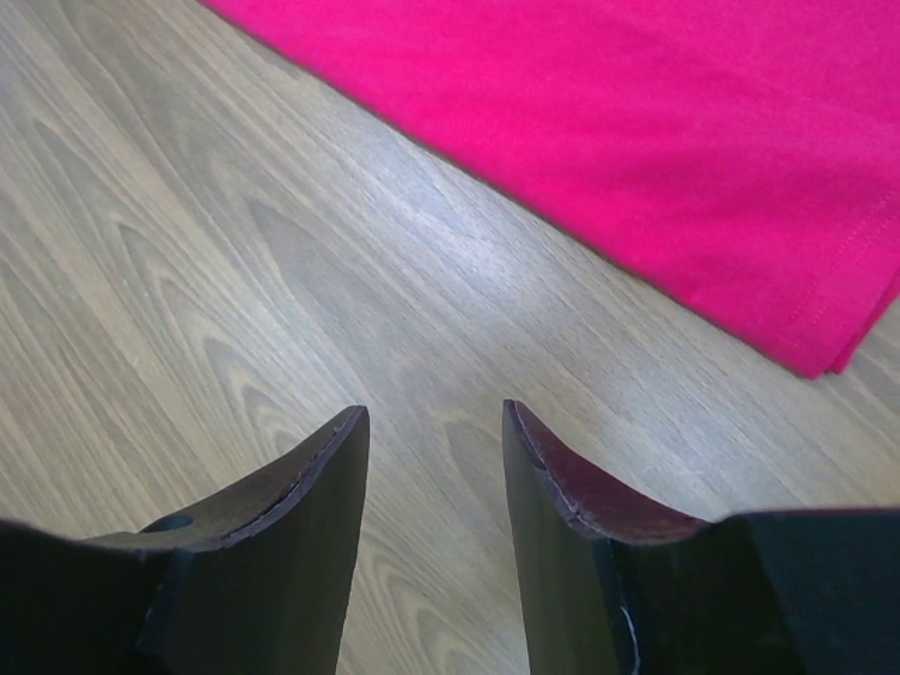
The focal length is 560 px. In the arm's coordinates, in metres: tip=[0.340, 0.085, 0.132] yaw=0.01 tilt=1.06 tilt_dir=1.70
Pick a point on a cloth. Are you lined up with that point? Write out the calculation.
Cloth: at (710, 141)
Spot straight below the gripper: (492, 423)
Gap right in the image ≈ 0.100 m
Gap up in the image ≈ 0.118 m
Image right, in the arm's axes = (cos(yaw), sin(yaw)) = (cos(0.01), sin(0.01)) = (1.000, 0.010)
Image up, in the arm's axes = (-sin(yaw), cos(yaw)) = (-0.010, 1.000)
Move = gap right * image right + gap up * image up = 0.100 * (1.000, 0.010) + 0.118 * (-0.010, 1.000) = (0.099, 0.119) m
Target = tip + move = (0.340, 0.085) + (0.099, 0.119) = (0.439, 0.204) m
Distance to move = sqrt(0.099^2 + 0.119^2) = 0.155 m
Lined up (within 0.02 m)? 0.155 >= 0.02, so no
